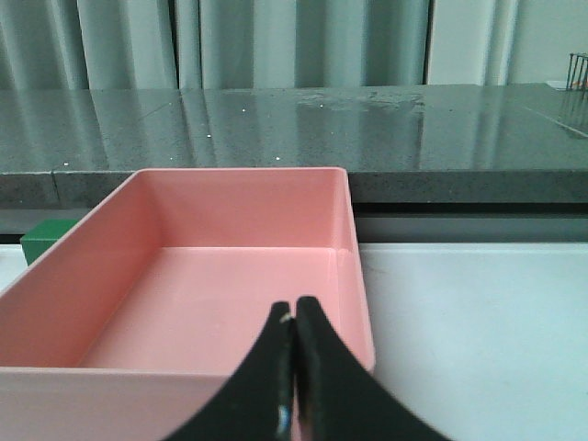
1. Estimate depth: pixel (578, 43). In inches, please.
about 40in
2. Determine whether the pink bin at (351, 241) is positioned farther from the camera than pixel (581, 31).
no
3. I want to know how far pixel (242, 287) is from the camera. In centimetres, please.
about 47cm
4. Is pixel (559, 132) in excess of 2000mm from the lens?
no
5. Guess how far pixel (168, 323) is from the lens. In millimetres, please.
about 419mm
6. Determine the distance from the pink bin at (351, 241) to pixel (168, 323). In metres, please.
about 0.19m
